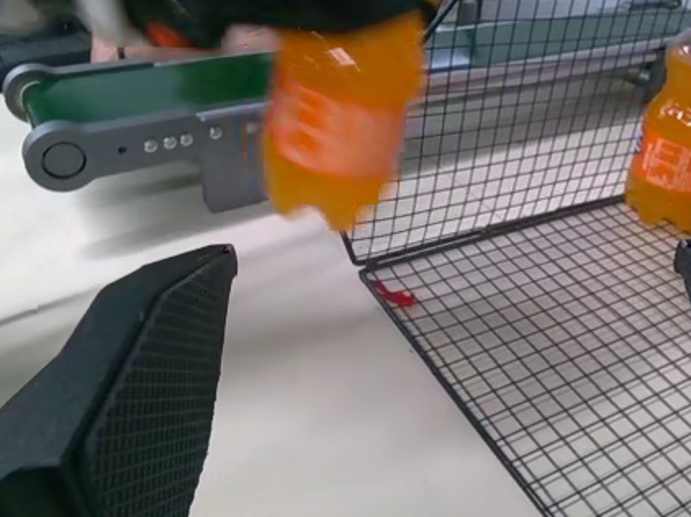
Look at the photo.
### If I'm looking through this camera, how far away is the point at (433, 249) (cm)?
42.6 cm

### Point to the held bottle, then give the depth in cm.
(346, 85), 22.2 cm

